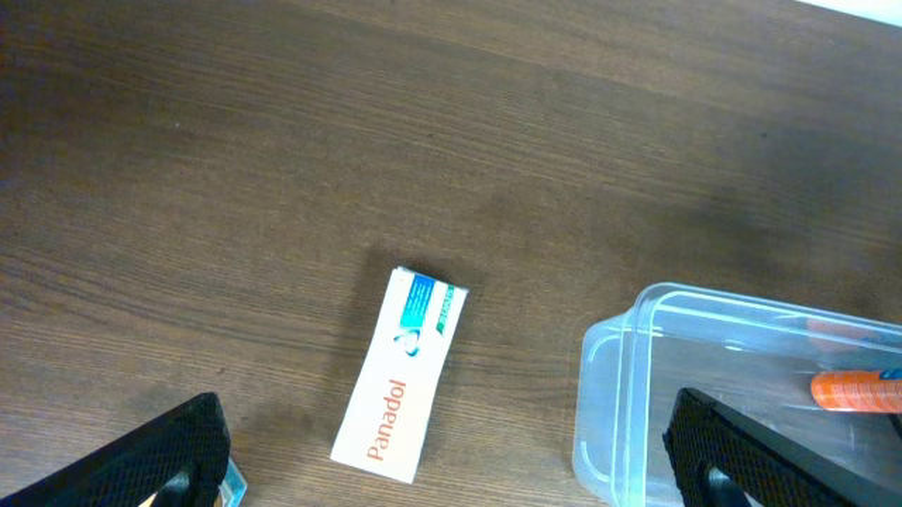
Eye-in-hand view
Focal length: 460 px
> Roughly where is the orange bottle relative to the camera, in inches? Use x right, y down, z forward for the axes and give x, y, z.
10.8, 3.7, 12.3
